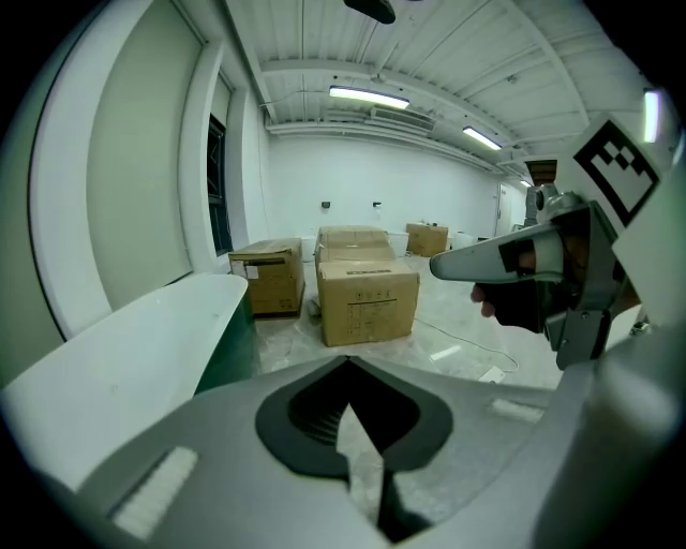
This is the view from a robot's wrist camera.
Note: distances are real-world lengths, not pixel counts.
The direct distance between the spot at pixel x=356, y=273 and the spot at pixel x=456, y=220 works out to 4.15 metres.
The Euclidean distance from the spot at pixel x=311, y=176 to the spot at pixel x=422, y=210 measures 2.49 metres.
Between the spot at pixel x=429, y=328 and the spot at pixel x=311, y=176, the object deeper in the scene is the spot at pixel x=311, y=176.
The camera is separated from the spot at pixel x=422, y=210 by 3.31 metres.
